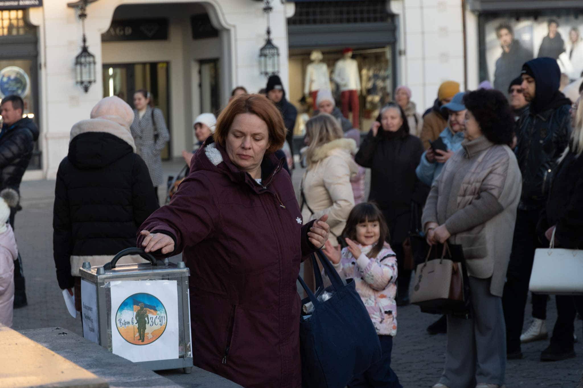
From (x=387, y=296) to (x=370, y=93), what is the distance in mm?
25527

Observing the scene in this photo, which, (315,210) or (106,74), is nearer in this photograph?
(315,210)

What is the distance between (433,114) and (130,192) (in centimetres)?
661

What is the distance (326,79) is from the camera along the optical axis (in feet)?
108

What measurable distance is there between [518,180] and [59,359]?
194 inches

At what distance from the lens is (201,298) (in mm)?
5067

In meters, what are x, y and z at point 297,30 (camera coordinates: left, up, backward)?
(-0.15, 3.84, -31.94)

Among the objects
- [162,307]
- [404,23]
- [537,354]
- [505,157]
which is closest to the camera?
[162,307]

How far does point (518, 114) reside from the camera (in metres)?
13.0

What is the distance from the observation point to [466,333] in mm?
8699

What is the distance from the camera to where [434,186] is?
917 cm

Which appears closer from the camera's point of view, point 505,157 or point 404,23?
point 505,157

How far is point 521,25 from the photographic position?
3360 centimetres

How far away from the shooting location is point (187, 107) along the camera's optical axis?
35.6 meters

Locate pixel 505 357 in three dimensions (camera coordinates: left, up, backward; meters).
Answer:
(-1.35, -1.03, -8.58)

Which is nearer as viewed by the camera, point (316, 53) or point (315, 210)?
point (315, 210)

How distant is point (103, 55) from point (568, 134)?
2550 cm

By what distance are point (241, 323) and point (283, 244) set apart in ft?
1.15

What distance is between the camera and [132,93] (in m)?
34.7

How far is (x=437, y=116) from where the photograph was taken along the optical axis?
1422 centimetres

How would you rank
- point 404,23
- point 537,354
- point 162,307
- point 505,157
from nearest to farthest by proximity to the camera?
1. point 162,307
2. point 505,157
3. point 537,354
4. point 404,23

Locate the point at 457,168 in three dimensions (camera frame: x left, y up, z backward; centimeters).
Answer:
(-105, 16, -862)

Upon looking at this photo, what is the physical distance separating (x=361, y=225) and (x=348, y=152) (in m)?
2.49
